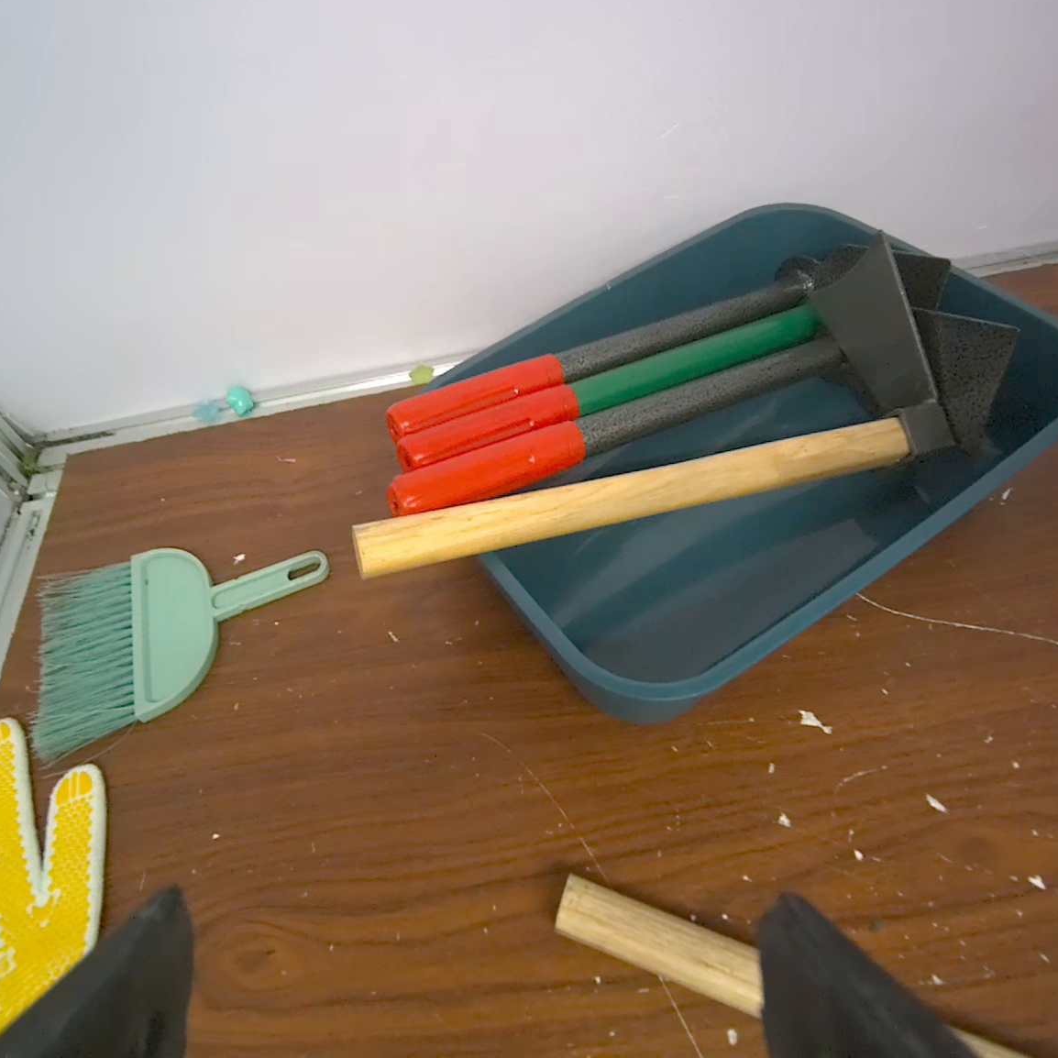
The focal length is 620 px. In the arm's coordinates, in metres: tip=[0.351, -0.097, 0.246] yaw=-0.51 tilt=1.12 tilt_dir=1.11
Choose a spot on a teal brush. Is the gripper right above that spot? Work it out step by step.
Teal brush: at (126, 655)
Where the gripper would land: (516, 1007)
Error right in the picture: about -0.238 m
Error up in the picture: about 0.174 m
Picture right, in the arm's axes = (cos(yaw), sin(yaw)) = (cos(-0.51), sin(-0.51)) = (0.873, -0.488)
Picture up, in the arm's axes = (-sin(yaw), cos(yaw)) = (0.488, 0.873)
Move = error right * picture right + error up * picture up = -0.238 * (0.873, -0.488) + 0.174 * (0.488, 0.873) = (-0.123, 0.268) m
Target = tip + move = (0.351, -0.097) + (-0.123, 0.268) = (0.228, 0.171) m
Distance to move = sqrt((-0.123)^2 + 0.268^2) = 0.295 m
Lined up (within 0.02 m)? 0.295 >= 0.02, so no
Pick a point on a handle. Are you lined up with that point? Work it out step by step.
Handle: at (457, 533)
Where the gripper would land: (516, 1007)
Error right in the picture: about -0.017 m
Error up in the picture: about 0.172 m
Picture right, in the arm's axes = (cos(yaw), sin(yaw)) = (cos(-0.51), sin(-0.51)) = (0.873, -0.488)
Picture up, in the arm's axes = (-sin(yaw), cos(yaw)) = (0.488, 0.873)
Move = error right * picture right + error up * picture up = -0.017 * (0.873, -0.488) + 0.172 * (0.488, 0.873) = (0.069, 0.158) m
Target = tip + move = (0.351, -0.097) + (0.069, 0.158) = (0.420, 0.061) m
Distance to move = sqrt(0.069^2 + 0.158^2) = 0.172 m
Lined up (within 0.02 m)? 0.172 >= 0.02, so no
